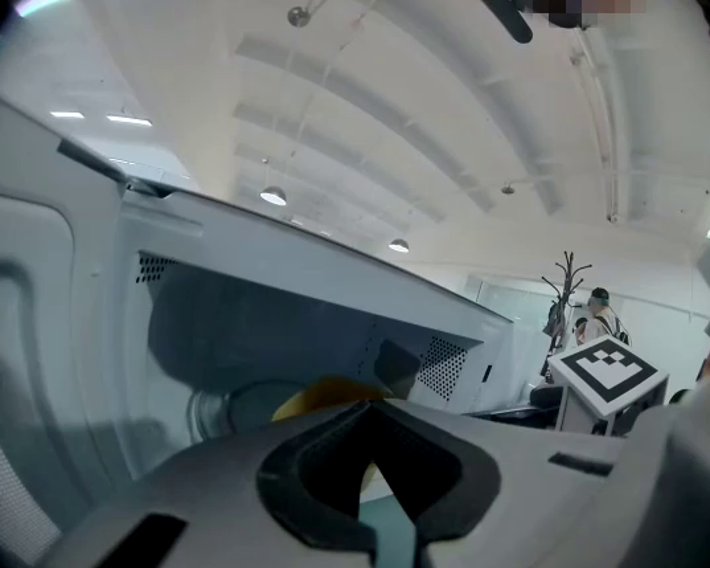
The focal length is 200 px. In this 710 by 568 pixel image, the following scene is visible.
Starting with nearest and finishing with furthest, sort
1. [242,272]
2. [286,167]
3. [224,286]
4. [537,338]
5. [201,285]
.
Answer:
[242,272] → [537,338] → [201,285] → [224,286] → [286,167]

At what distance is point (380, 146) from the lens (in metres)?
3.362

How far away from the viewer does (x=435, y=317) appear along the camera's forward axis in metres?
0.146

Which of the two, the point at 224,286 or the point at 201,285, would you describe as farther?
the point at 224,286

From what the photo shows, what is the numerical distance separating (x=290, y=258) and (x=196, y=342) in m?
0.268

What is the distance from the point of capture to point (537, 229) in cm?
314.9

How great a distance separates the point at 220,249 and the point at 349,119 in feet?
12.848

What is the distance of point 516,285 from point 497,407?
543.5 cm

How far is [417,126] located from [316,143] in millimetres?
1880

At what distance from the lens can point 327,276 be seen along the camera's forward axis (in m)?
0.111

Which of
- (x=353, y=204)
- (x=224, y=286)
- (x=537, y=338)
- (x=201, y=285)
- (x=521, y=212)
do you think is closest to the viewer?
(x=537, y=338)

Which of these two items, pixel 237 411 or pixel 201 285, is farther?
pixel 201 285

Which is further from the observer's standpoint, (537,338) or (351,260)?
(537,338)

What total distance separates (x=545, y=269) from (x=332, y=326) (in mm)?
4524

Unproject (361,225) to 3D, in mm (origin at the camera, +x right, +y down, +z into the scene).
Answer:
(186, -1729, 5864)

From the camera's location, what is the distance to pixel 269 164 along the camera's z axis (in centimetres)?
416.7

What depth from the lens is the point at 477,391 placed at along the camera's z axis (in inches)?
7.44

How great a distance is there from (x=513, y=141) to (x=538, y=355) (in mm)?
3325

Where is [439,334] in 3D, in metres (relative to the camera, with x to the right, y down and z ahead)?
(0.109, 0.064, 0.239)

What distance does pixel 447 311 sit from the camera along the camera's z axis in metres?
0.151

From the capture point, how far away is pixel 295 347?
357mm

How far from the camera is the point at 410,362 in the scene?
0.889 ft

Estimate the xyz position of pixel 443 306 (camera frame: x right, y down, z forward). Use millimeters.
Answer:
(70, 17, 148)
